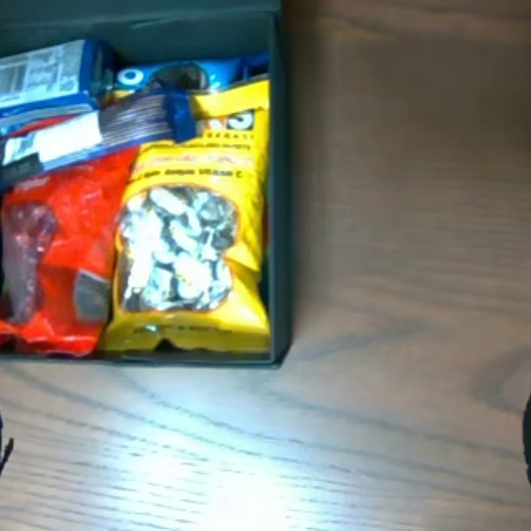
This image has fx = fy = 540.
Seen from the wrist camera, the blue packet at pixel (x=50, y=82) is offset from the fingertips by 115 mm left.
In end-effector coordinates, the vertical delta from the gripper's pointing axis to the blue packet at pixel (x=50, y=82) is 22 mm up.
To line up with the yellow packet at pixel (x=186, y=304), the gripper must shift left.
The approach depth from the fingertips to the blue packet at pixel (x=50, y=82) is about 233 mm.
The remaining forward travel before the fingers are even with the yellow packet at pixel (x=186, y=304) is 184 mm.
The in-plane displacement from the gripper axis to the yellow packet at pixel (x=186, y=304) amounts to 39 mm left and 92 mm down.
